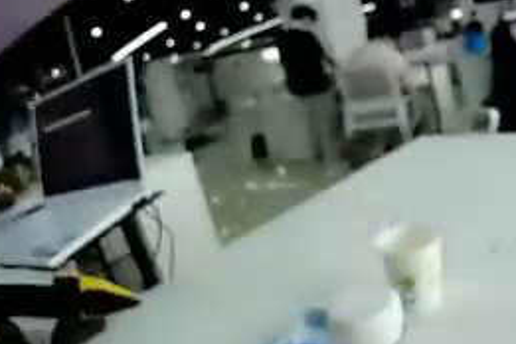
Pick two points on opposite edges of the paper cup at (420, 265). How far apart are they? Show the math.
Real size ≈ 5.8 cm
Edge pixels: (388, 276), (441, 259)
Apparent size = √((441 - 388)² + (276 - 259)²) = 56 px
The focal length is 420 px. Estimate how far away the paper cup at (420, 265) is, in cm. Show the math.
Distance = focal length × real size / apparent size = 420 × 5.8 / 56 = 43.5 cm
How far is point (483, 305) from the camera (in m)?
0.402
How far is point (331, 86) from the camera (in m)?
3.507
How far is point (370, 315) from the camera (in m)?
0.161
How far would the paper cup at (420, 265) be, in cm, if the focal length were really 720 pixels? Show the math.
Distance = focal length × real size / apparent size = 720 × 5.8 / 56 = 74.6 cm
